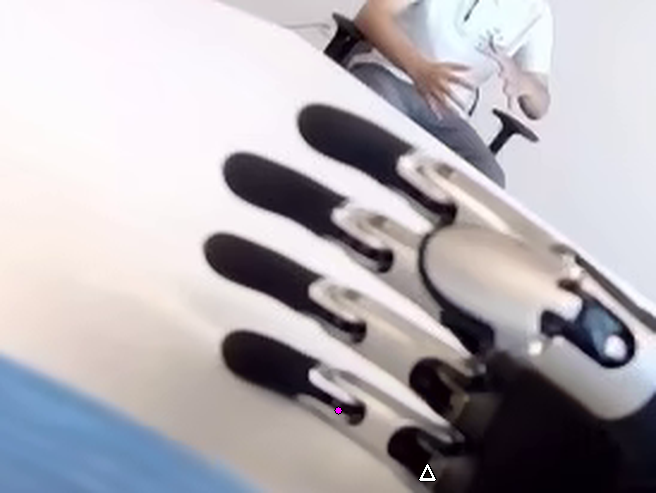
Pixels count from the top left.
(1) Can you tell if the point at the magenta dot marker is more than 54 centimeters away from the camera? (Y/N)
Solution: N.
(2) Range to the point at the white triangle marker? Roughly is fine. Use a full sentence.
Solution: Along the camera's viewing axis, the point at the white triangle marker is 26 centimeters out.
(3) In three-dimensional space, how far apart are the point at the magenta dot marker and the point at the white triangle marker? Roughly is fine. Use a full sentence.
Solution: The vector from the point at the magenta dot marker to the point at the white triangle marker has a length of 3 centimeters.
